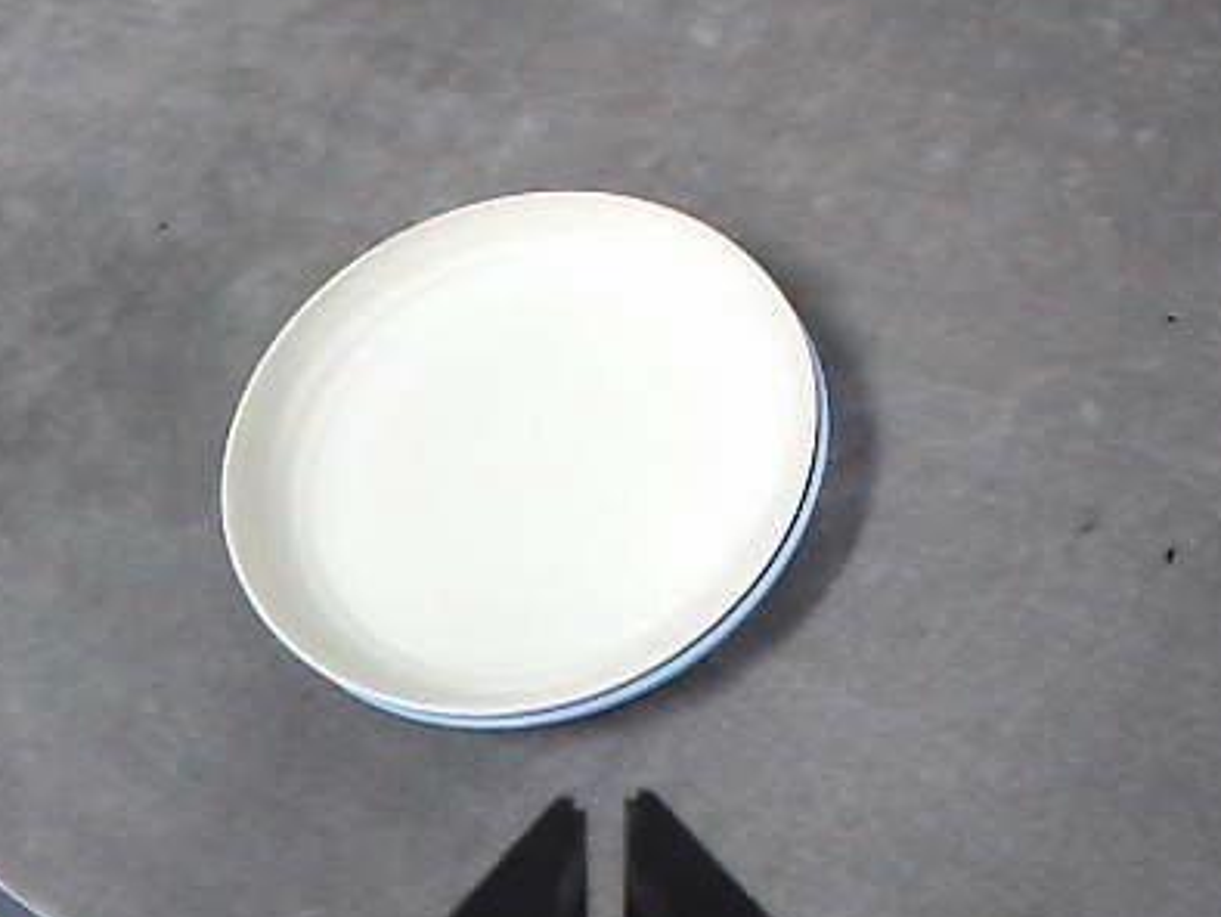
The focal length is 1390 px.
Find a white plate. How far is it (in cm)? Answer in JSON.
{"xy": [528, 444], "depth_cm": 48.5}
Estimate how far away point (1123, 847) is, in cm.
37.4
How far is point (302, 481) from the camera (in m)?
0.495
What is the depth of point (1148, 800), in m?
0.378
